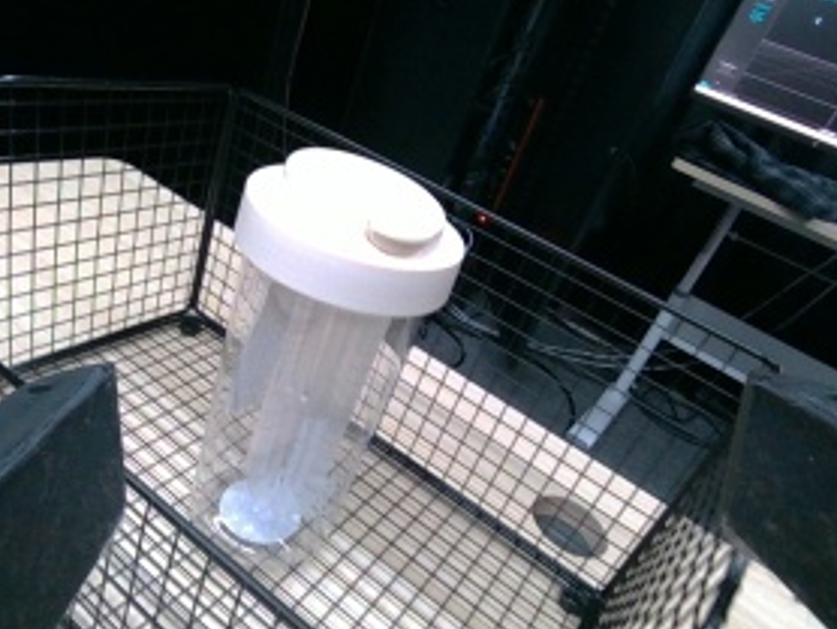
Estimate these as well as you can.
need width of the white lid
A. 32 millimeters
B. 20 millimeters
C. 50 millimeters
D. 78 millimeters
D
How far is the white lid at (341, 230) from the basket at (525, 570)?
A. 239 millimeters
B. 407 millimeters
A
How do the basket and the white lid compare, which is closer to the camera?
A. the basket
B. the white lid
B
